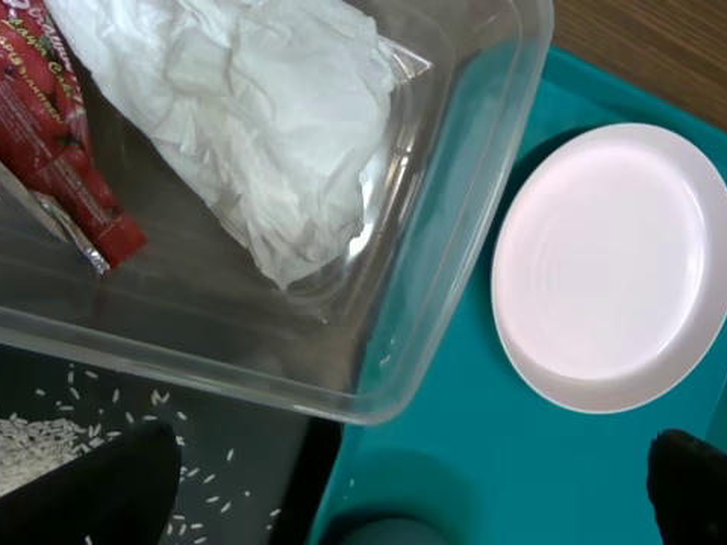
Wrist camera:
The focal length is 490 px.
**Question:** how far is the red wrapper seen at <6, 91> in front of gripper along the direction its pointing
(in mm) Digits only.
**Answer:** 134

**Question:** What is the lateral distance, with direction, from the gripper tips to the red wrapper seen at <6, 91>? (in mm) Digits only. Use signs: + is left.
**Answer:** +162

